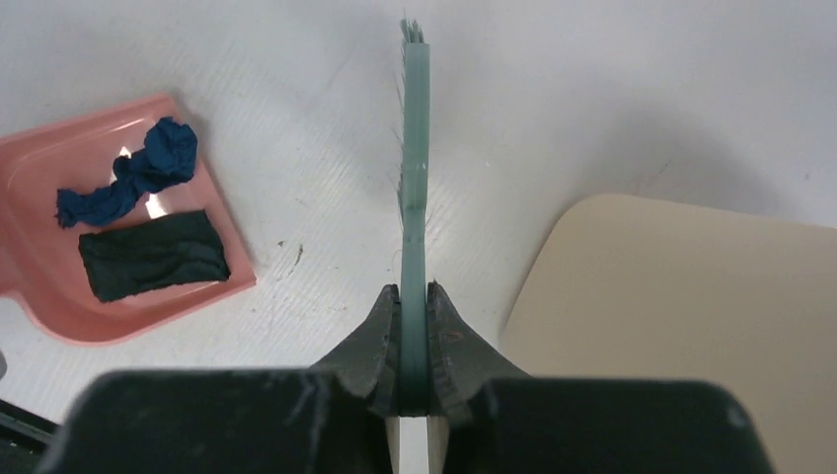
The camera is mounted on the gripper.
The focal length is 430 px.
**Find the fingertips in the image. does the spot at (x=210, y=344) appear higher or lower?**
Lower.

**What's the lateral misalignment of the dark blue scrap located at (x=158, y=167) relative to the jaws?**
Left: 18.0 cm.

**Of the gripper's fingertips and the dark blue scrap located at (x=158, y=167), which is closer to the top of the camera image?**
The dark blue scrap located at (x=158, y=167).

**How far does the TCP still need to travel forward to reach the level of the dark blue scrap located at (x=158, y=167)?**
~14.4 cm.

